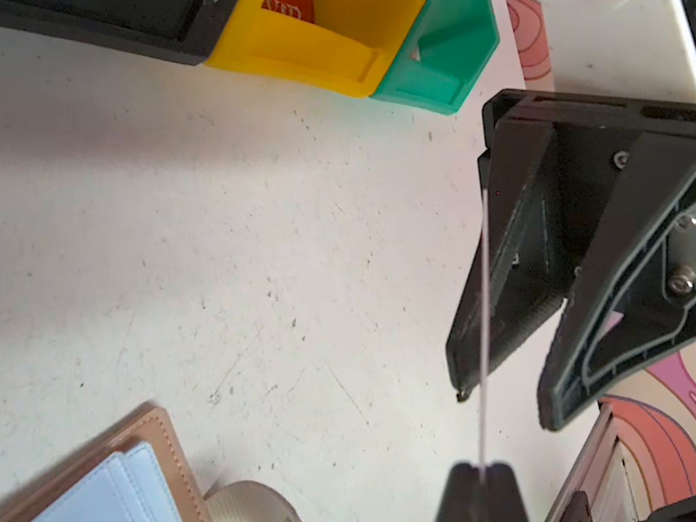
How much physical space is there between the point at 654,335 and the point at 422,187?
0.944 feet

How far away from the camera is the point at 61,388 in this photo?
0.723ft

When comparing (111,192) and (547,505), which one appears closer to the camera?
(111,192)

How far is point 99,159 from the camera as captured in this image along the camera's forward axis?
239mm

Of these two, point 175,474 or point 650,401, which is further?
point 650,401

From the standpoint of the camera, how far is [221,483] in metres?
0.263

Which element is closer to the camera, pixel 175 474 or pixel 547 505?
pixel 175 474

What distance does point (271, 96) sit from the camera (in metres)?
0.319

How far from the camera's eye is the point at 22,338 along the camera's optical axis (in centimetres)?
21.3

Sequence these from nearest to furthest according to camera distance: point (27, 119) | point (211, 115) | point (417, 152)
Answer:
point (27, 119)
point (211, 115)
point (417, 152)

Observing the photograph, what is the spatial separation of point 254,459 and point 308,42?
17.8cm

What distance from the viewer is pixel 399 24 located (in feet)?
1.038

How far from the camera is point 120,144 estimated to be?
247 mm

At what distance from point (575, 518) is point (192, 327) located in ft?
1.459

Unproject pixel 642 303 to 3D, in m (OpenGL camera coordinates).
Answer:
(0.094, -0.013, -0.173)

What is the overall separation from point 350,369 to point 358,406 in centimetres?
1.9

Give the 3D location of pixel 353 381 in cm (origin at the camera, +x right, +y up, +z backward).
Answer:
(0.7, -5.9, -33.7)

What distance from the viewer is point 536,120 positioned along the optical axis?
0.178 meters

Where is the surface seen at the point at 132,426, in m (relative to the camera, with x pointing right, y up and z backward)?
(-0.071, -0.051, -0.234)

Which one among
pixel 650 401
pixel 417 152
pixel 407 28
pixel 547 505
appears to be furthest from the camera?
pixel 650 401

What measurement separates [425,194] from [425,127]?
5.8 cm

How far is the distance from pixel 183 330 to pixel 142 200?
0.167ft

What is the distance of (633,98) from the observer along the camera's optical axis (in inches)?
7.05
